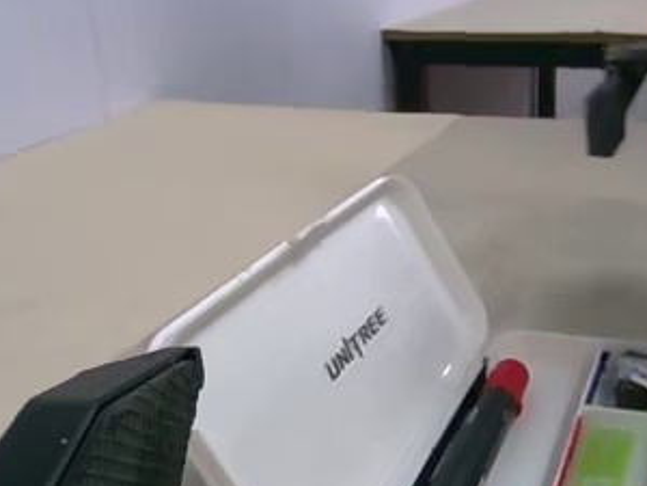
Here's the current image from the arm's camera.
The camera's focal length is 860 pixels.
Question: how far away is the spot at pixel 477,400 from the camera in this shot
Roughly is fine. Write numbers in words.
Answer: thirty-three centimetres

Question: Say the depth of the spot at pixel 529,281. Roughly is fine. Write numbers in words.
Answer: forty-seven centimetres

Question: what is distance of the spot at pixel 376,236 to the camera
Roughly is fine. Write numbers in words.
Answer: thirty-five centimetres

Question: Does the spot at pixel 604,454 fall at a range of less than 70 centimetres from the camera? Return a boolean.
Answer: true

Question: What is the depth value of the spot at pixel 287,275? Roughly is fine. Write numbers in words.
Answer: twenty-nine centimetres

